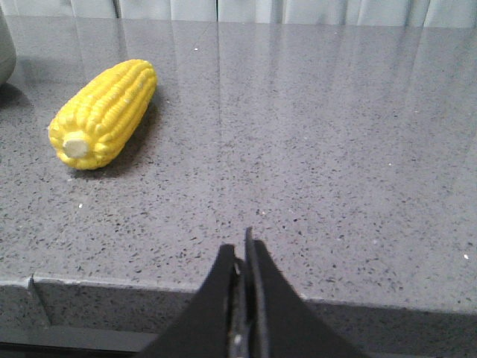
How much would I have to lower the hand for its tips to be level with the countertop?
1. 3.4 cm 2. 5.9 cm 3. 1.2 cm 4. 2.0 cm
2.

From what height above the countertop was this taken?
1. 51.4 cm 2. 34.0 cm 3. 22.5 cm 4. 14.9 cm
4.

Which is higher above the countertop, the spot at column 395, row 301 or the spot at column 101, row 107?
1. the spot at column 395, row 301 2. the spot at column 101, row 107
2.

